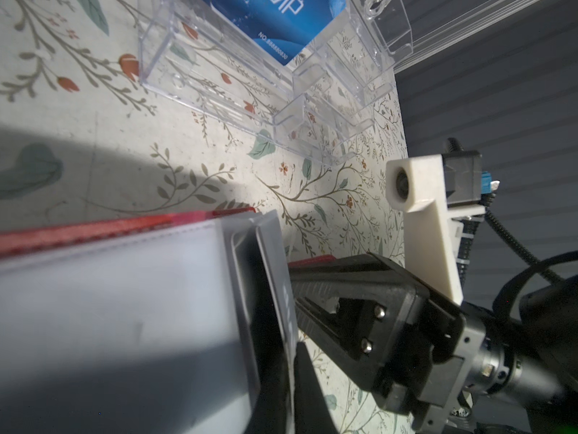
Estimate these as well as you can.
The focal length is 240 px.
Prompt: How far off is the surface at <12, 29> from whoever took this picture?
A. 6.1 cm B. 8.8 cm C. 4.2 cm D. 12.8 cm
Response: B.

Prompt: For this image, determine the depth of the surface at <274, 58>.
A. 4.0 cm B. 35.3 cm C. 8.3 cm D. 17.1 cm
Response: D.

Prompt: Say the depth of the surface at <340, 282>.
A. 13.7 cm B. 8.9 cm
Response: A.

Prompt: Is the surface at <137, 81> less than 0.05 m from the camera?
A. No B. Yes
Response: A.

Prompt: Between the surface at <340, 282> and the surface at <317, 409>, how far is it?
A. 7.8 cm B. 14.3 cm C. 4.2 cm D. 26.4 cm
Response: A.

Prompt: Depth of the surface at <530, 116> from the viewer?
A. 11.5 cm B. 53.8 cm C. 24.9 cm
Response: B.

